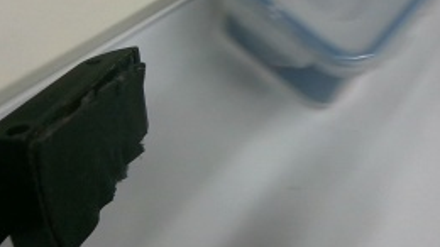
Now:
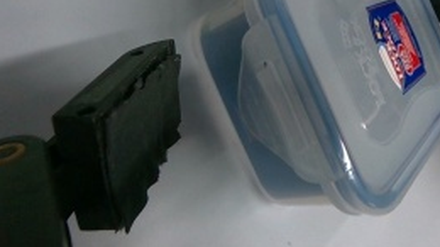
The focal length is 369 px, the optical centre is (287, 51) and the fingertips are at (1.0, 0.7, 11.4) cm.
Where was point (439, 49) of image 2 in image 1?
out of view
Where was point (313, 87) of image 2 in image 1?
[275, 12]
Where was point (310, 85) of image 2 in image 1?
[271, 9]
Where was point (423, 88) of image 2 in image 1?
out of view
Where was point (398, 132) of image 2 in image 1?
[372, 9]
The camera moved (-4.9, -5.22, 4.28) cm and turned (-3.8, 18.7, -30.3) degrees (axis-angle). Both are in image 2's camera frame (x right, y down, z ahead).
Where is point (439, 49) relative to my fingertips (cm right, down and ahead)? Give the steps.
Same point in image 1: out of view, so can't triangulate
Depth by eye ≈ 18.4 cm
Right of the camera = (x − centre x) × depth / focal length = (439 − 287) × 18.4 / 369 = 7.6 cm
Down from the camera = (y − centre y) × depth / focal length = (49 − 51) × 18.4 / 369 = -0.1 cm
Offset = (right, down, depth) − fingertips = (7.6, -0.1, 18.4) − (1.0, 0.7, 11.4) = (6.6, -0.8, 7.0) cm
Would the fingertips close on that exact spot? no
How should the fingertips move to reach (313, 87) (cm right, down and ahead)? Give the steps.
Same point in image 1: (275, 12)
Lens distortion: small
With the camera's turn undone = (275, 12) rotated by (3.8, -18.7, 30.3) degrees = (184, -48)
Disparity in y = -48 − 87 = -135 px
Pixels from centre = -48 − 51 = -99 px
Depth = (focal length × move down − pixels from centre × move ahead) / disparity = (369 × (-5.22) − (-99) × 4.28) / (-135) = (-1926.18 − (-423.72)) / (-135) = -1502.46 / (-135) = 11.1 cm
Right of the camera = (x − centre x) × depth / focal length = (313 − 287) × 11.1 / 369 = 0.8 cm
Down from the camera = (y − centre y) × depth / focal length = (87 − 51) × 11.1 / 369 = 1.1 cm
Offset = (right, down, depth) − fingertips = (0.8, 1.1, 11.1) − (1.0, 0.7, 11.4) = (-0.2, 0.4, -0.3) cm
Would the fingertips close on that exact spot? yes
